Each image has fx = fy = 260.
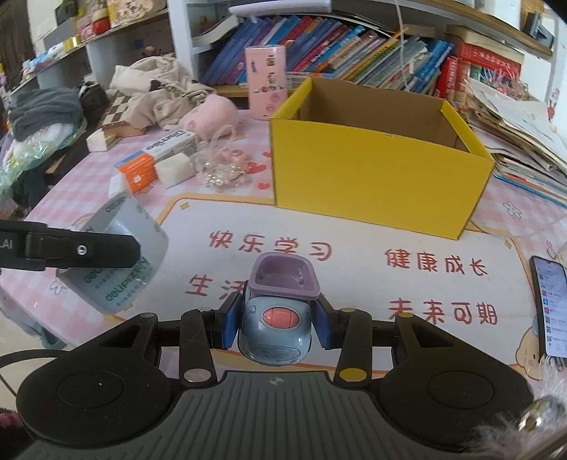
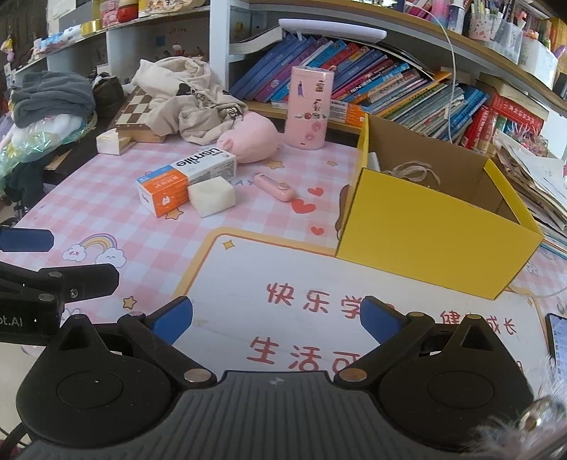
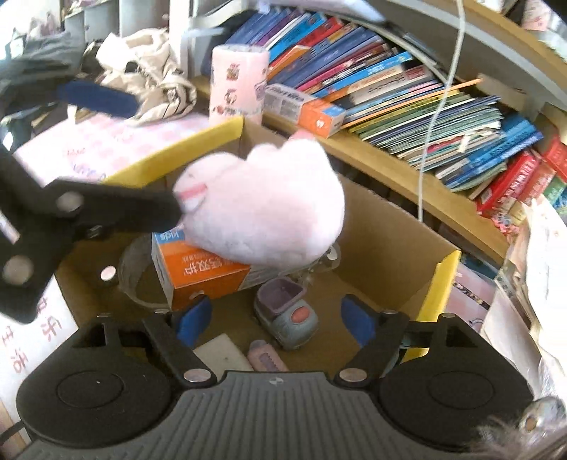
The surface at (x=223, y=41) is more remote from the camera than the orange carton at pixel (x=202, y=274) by 28.8 centimetres.
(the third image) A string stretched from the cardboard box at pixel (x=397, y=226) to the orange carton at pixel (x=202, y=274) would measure 15.2 centimetres.
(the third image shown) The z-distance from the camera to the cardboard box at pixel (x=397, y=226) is 19.7 centimetres.
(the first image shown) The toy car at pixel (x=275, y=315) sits 11.5 centimetres from the camera.
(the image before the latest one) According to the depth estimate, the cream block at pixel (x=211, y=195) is 32.6 centimetres from the camera.
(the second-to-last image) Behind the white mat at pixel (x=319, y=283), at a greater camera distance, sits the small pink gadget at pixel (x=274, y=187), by 9.9 centimetres.
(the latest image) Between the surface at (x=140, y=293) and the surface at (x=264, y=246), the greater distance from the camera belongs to the surface at (x=140, y=293).
